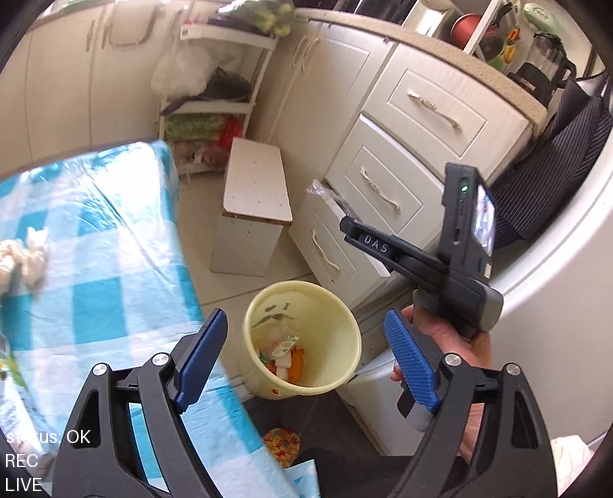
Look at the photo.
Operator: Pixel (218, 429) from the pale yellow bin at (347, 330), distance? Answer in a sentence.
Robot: From pixel (218, 429) to the pale yellow bin at (347, 330) it is 0.356 m.
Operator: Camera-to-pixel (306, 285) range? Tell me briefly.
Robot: Along the camera's viewing axis, pixel (306, 285) is 0.463 m out.
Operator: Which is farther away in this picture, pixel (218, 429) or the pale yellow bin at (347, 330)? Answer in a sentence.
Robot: In terms of distance to the camera, between pixel (218, 429) and the pale yellow bin at (347, 330) the larger belongs to the pale yellow bin at (347, 330).
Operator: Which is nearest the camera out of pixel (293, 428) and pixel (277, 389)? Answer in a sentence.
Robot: Measured from the camera, the closer of pixel (293, 428) and pixel (277, 389) is pixel (277, 389).
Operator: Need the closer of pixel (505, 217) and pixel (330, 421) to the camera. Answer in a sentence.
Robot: The nearer to the camera, of pixel (505, 217) and pixel (330, 421), is pixel (505, 217).
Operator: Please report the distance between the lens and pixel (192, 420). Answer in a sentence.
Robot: From the viewpoint of this photo, pixel (192, 420) is 0.117 m away.
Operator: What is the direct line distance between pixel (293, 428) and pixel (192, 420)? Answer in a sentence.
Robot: The direct distance between pixel (293, 428) and pixel (192, 420) works out to 0.480 m.
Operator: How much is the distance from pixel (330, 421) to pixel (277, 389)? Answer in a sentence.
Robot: Taking depth into account, pixel (330, 421) and pixel (277, 389) are 0.300 m apart.
